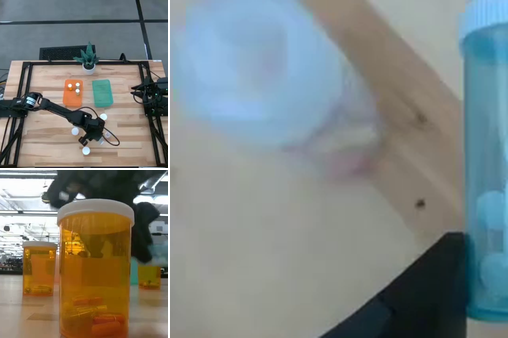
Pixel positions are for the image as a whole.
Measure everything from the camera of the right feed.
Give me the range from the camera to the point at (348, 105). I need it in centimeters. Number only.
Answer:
13.1
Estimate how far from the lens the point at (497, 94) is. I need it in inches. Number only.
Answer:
3.7
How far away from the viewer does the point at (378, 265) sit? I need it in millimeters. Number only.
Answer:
155
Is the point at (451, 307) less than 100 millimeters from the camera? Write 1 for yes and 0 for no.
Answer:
1
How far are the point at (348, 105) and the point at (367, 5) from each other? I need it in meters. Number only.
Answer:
0.058
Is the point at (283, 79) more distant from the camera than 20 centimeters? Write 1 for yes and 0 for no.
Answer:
0
